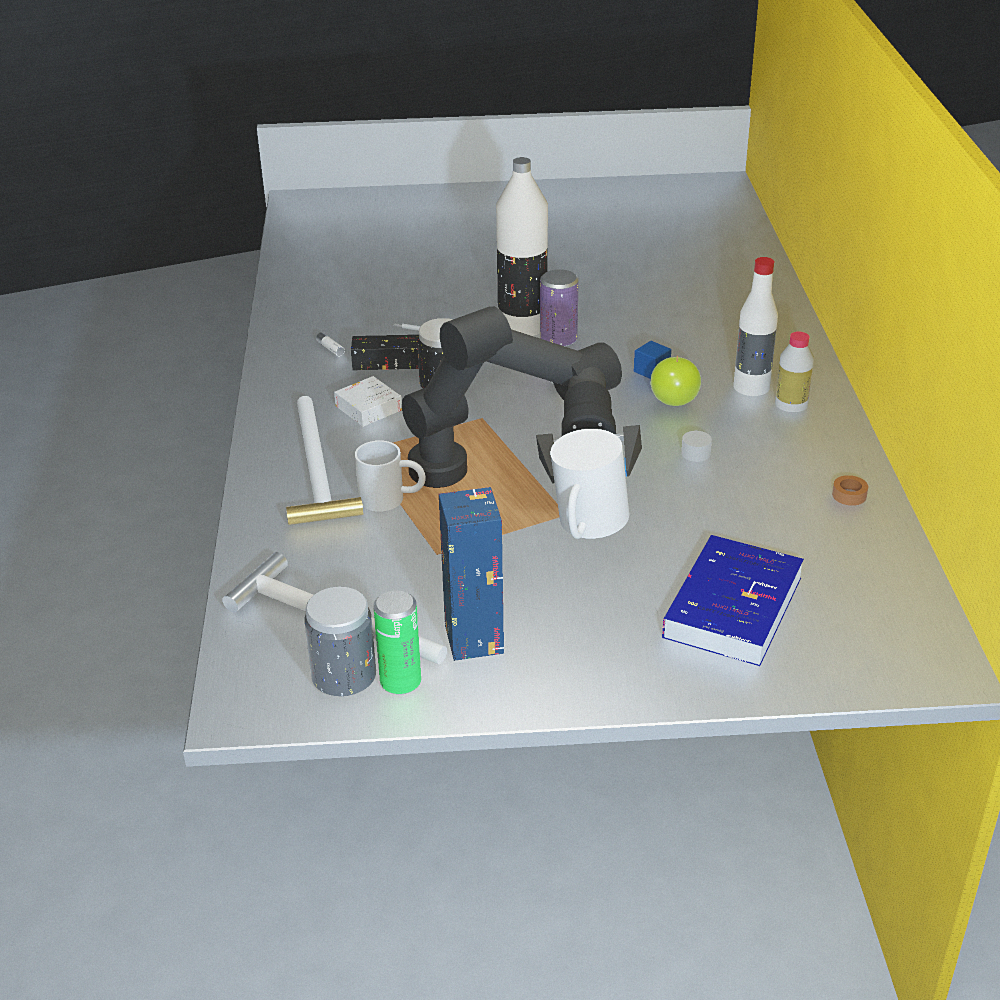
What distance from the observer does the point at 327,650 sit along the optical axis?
69.63 inches

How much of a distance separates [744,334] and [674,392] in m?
0.148

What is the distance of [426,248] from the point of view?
2.830 m

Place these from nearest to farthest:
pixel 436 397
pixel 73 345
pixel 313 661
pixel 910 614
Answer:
1. pixel 313 661
2. pixel 910 614
3. pixel 436 397
4. pixel 73 345

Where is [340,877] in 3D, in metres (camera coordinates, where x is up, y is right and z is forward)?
(-0.662, -0.280, 2.527)

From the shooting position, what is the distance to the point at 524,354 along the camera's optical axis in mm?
1975

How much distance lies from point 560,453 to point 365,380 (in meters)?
0.659

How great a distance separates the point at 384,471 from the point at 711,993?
3.312ft

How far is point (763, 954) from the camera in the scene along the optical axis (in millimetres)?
2386

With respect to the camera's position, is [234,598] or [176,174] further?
[176,174]

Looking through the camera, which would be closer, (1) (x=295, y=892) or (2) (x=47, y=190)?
(1) (x=295, y=892)

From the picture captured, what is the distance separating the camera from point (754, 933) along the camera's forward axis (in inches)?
95.26

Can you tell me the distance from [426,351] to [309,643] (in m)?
0.708

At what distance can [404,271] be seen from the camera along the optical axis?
9.030 feet

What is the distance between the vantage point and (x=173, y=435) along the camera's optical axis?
366.4cm

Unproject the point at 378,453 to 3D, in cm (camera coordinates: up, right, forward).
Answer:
(6.9, -18.1, 214.9)

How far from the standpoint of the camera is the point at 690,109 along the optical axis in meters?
3.027

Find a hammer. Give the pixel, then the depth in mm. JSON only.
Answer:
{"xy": [318, 477], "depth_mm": 2164}
